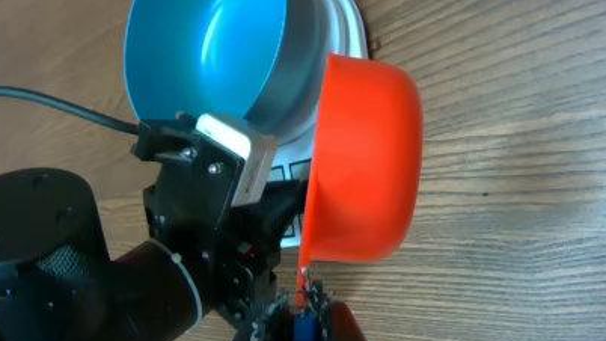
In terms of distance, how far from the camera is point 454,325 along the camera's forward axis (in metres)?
0.31

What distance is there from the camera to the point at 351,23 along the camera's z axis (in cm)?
35.0

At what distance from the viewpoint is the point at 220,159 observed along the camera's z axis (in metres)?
0.25

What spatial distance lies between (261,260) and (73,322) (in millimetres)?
99

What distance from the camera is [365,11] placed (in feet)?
1.22

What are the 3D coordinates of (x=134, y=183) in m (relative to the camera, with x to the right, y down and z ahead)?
(-0.182, 0.013, 0.537)

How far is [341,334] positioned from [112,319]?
0.645 feet

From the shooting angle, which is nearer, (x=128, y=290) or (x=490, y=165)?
(x=128, y=290)

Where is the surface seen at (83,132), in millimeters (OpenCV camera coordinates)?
(-272, -49, 612)

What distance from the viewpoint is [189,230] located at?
0.27 m

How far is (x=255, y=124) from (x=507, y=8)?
0.18 m

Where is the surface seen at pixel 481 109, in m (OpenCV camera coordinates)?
(0.116, -0.040, 0.312)

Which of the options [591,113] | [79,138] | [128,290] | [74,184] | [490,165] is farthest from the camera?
[79,138]

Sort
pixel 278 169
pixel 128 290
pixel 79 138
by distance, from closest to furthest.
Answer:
pixel 128 290
pixel 278 169
pixel 79 138

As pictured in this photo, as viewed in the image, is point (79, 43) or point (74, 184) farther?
point (79, 43)

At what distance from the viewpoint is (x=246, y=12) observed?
0.39 m

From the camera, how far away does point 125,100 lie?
1.836 ft

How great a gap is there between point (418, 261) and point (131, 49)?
0.27m

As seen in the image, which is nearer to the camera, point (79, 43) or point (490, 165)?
point (490, 165)

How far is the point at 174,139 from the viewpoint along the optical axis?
256 millimetres

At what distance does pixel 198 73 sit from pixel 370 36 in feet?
0.48

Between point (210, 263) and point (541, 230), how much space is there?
193 mm

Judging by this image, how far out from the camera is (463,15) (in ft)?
1.06
